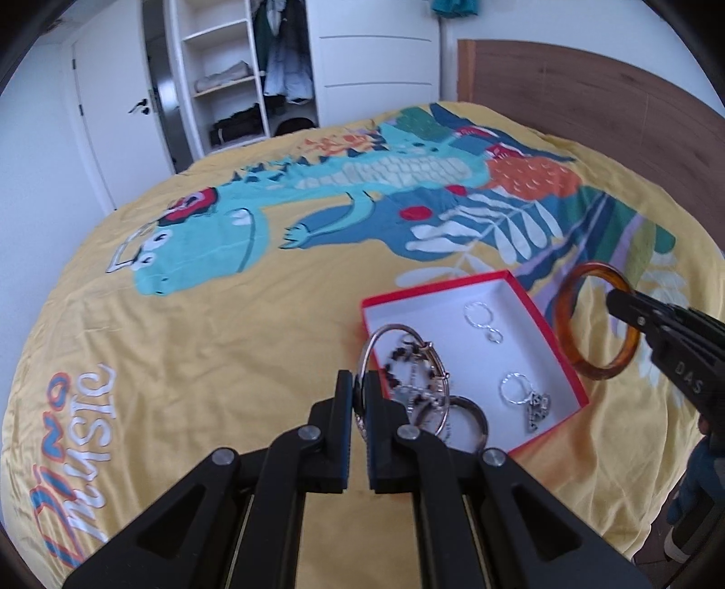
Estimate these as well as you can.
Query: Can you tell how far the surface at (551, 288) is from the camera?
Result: Along the camera's viewing axis, the surface at (551, 288) is 0.348 m out.
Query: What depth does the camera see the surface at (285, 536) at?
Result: In this image, the depth of the surface at (285, 536) is roughly 0.037 m.
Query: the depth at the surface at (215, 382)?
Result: The surface at (215, 382) appears at a camera distance of 0.295 m.
